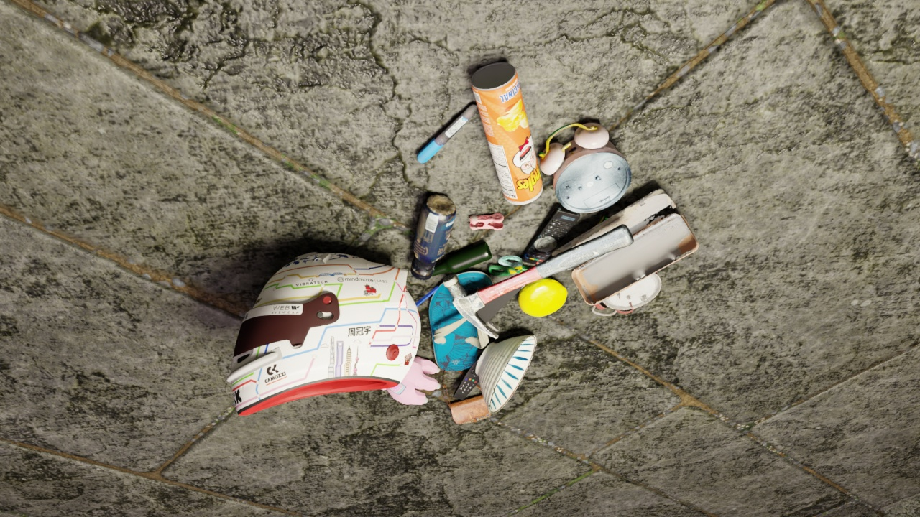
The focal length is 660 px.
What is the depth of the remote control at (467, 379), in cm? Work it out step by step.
Edge pixels: (476, 362), (455, 399)
Physical size parallel to the image plane ≈ 8.8 cm
Apparent size = √((476 − 455)² + (399 − 362)²) = 43 px
Depth = focal length × physical size / apparent size = 660 × 8.8 / 43 = 135.1 cm
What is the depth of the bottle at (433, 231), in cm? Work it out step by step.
Edge pixels: (444, 194), (418, 278)
Physical size parallel to the image plane ≈ 14.4 cm
Apparent size = √((444 − 418)² + (278 − 194)²) = 88 px
Depth = focal length × physical size / apparent size = 660 × 14.4 / 88 = 108.0 cm
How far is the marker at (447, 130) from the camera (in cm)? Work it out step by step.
Edge pixels: (418, 161), (476, 105)
Physical size parallel to the image plane ≈ 11.8 cm
Apparent size = √((476 − 418)² + (161 − 105)²) = 81 px
Depth = focal length × physical size / apparent size = 660 × 11.8 / 81 = 96.1 cm
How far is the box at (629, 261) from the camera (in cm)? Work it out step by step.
Edge pixels: (573, 281), (682, 216)
Physical size parallel to the image plane ≈ 21.4 cm
Apparent size = √((682 − 573)² + (281 − 216)²) = 127 px
Depth = focal length × physical size / apparent size = 660 × 21.4 / 127 = 111.2 cm
